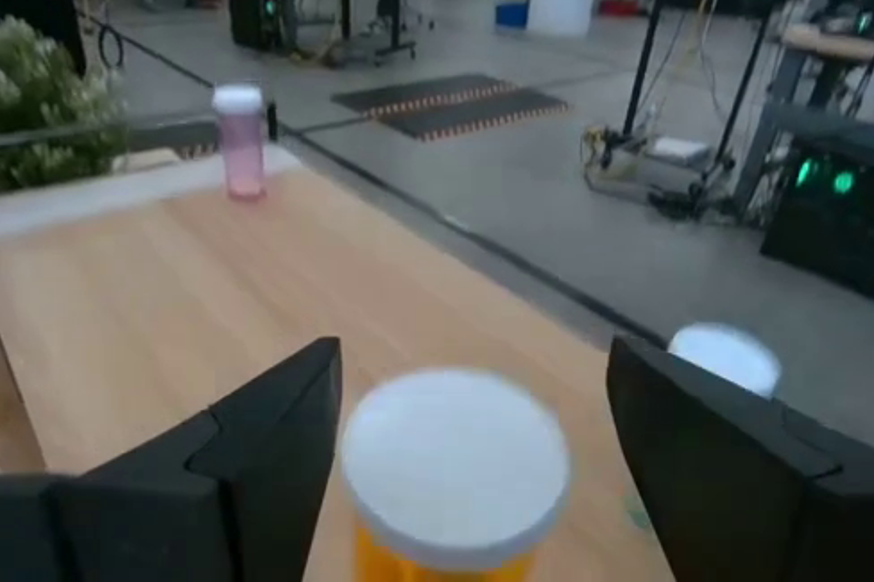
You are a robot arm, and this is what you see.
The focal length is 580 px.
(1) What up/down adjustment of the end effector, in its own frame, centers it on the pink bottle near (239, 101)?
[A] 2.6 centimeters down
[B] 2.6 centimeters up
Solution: B
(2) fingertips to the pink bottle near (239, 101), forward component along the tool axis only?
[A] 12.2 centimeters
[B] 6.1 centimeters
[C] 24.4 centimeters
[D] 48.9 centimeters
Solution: C
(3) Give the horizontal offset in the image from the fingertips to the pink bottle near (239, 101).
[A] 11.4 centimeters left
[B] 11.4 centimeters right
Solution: A
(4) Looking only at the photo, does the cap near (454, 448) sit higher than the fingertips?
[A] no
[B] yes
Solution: A
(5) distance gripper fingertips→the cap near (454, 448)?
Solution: 1.7 centimeters.
